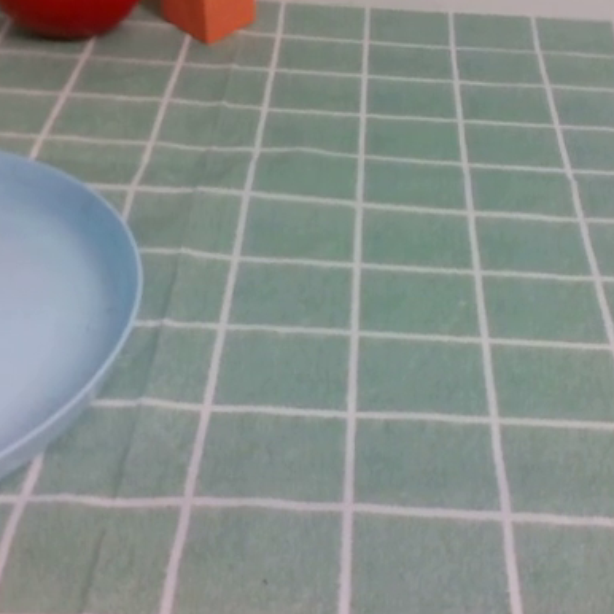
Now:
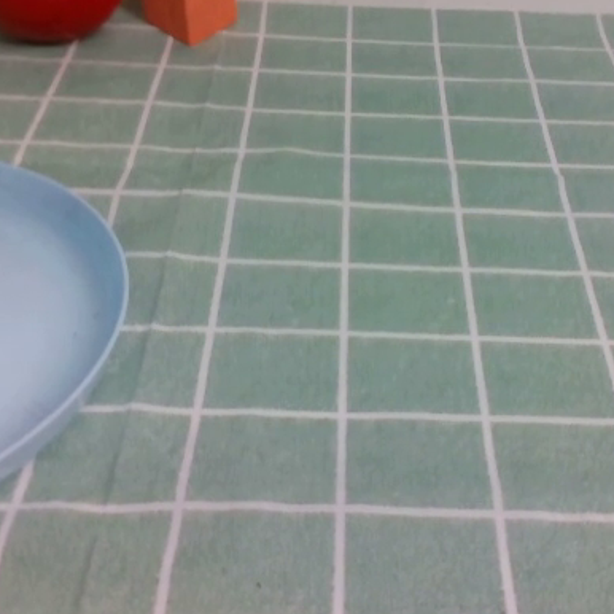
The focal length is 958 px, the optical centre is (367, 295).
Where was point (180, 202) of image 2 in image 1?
[194, 200]
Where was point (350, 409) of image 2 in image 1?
[360, 408]
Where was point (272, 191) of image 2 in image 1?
[286, 190]
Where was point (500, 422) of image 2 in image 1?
[509, 424]
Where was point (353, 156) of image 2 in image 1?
[368, 157]
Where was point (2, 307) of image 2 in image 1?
[16, 300]
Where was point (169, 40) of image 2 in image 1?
[187, 38]
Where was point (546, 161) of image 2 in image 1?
[560, 166]
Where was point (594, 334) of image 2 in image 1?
[604, 339]
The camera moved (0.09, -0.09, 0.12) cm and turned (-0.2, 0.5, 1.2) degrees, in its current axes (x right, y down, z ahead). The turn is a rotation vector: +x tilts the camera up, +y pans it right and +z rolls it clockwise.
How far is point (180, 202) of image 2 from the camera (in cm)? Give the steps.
Match in image 1: (194, 200)
Lens distortion: small
Corrected for the turn = (194, 200) rotated by (0.2, -0.5, -1.2) degrees = (183, 200)
Shift in x = 183 - 180 = 3 px, too small to triangulate
Depth ≈ 42.0 cm
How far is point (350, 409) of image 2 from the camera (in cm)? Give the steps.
Match in image 1: (360, 408)
Lens distortion: small
Corrected for the turn = (360, 408) rotated by (0.2, -0.5, -1.2) degrees = (354, 405)
Shift in x = 354 - 350 = 4 px, too small to triangulate
Depth ≈ 33.0 cm
